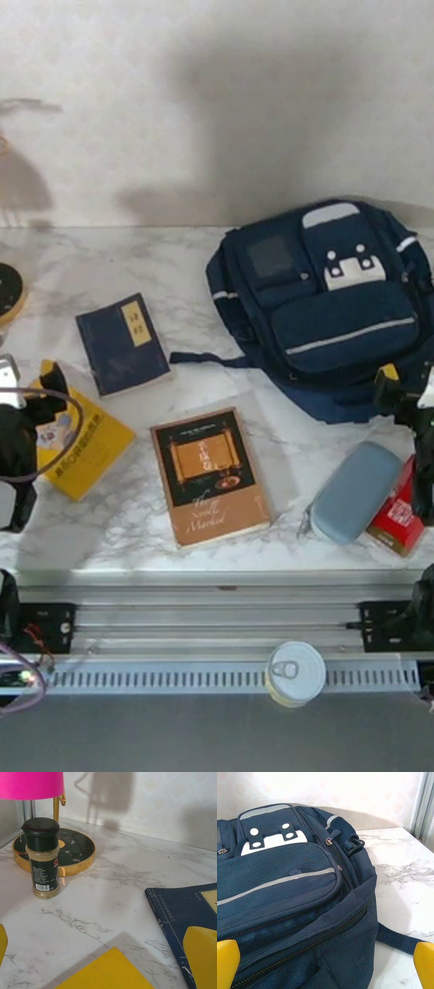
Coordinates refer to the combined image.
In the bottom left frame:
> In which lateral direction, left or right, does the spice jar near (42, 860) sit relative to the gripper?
left
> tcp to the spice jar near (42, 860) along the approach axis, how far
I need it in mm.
around 127 millimetres
